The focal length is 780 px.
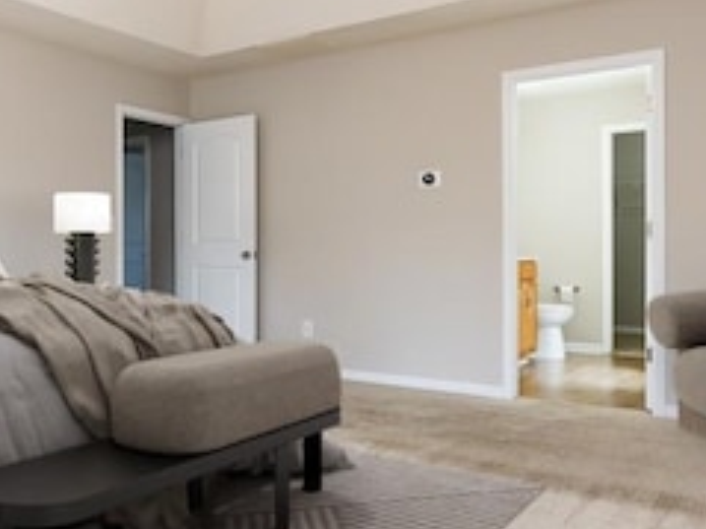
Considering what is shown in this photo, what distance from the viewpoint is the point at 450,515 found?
285 centimetres

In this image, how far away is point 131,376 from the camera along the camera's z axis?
2.17 meters

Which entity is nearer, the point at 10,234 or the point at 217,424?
the point at 217,424

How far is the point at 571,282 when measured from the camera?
25.4ft

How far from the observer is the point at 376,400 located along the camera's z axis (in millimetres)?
4946

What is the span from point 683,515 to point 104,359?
2068mm

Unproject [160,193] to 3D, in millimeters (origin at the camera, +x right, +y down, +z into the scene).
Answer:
(-1696, -617, 6545)

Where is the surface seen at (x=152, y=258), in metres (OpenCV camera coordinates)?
(-1.81, -0.05, 6.69)

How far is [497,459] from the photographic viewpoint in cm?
367

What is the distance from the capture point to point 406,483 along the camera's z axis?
10.5 ft

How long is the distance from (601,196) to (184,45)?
4115 millimetres

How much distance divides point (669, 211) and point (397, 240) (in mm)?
1624

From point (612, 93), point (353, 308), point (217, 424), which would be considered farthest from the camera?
point (612, 93)

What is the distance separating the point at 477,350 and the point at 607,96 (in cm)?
333

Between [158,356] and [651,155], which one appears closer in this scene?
[158,356]

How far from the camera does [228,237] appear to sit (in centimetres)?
605

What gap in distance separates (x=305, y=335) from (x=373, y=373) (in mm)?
608

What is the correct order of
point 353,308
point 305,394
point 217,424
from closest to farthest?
point 217,424 → point 305,394 → point 353,308

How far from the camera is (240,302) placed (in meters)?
6.03

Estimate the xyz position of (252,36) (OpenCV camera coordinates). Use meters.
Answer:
(-0.73, -1.58, 5.35)

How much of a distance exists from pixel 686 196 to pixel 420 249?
1553mm

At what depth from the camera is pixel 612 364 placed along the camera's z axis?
22.4 feet

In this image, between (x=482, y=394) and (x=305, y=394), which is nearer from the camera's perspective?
(x=305, y=394)
